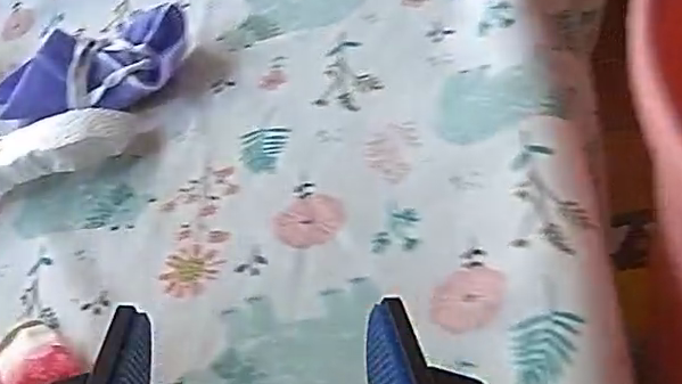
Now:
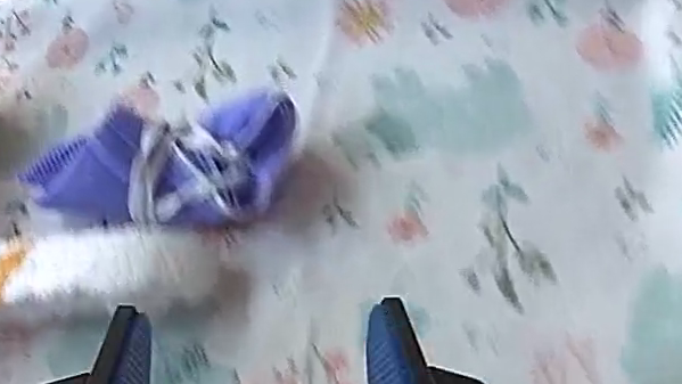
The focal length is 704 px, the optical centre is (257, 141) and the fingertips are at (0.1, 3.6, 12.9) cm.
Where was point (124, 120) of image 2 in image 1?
[61, 39]
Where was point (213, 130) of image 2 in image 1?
[128, 38]
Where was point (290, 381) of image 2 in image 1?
[192, 192]
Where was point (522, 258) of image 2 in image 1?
[357, 82]
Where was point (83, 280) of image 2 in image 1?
[36, 150]
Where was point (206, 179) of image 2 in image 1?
[123, 69]
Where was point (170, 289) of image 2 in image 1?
[101, 147]
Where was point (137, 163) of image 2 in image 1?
[72, 67]
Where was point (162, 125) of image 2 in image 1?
[89, 41]
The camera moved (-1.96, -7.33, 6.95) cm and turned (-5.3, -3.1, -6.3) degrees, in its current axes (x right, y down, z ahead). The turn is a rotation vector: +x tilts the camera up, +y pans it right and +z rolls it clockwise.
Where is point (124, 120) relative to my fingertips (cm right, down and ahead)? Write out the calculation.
Same point in image 1: (61, 39)
Lens distortion: small
Corrected for the turn = (61, 39) rotated by (5.3, 3.1, 6.3) degrees = (114, -46)
Parallax in y = -46 − 120 = -166 px
Pixels from centre = -46 − 141 = -187 px
Depth = (focal length × move down − pixels from centre × move ahead) / parallax = (704 × (-7.33) − (-187) × 6.95) / (-166) = (-5160.32 − (-1299.65)) / (-166) = -3860.67 / (-166) = 23.3 cm
Right of the camera = (x − centre x) × depth / focal length = (124 − 257) × 23.3 / 704 = -4.4 cm
Down from the camera = (y − centre y) × depth / focal length = (120 − 141) × 23.3 / 704 = -0.7 cm
From the fingertips = (right, down, depth) − fingertips = (-4.4, -0.7, 23.3) − (0.1, 3.6, 12.9) = (-4.5, -4.3, 10.4) cm
Between the fingers? no
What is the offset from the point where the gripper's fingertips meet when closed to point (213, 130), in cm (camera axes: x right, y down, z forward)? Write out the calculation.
Same point in image 1: (128, 38)
Lens distortion: small
Corrected for the turn = (128, 38) rotated by (5.3, 3.1, 6.3) degrees = (181, -40)
Parallax in y = -40 − 130 = -170 px
Pixels from centre = -40 − 141 = -181 px
Depth = (focal length × move down − pixels from centre × move ahead) / parallax = (704 × (-7.33) − (-181) × 6.95) / (-170) = (-5160.32 − (-1257.95)) / (-170) = -3902.37 / (-170) = 23.0 cm
Right of the camera = (x − centre x) × depth / focal length = (213 − 257) × 23.0 / 704 = -1.4 cm
Down from the camera = (y − centre y) × depth / focal length = (130 − 141) × 23.0 / 704 = -0.4 cm
From the fingertips = (right, down, depth) − fingertips = (-1.4, -0.4, 23.0) − (0.1, 3.6, 12.9) = (-1.5, -4.0, 10.1) cm
Between the fingers? no
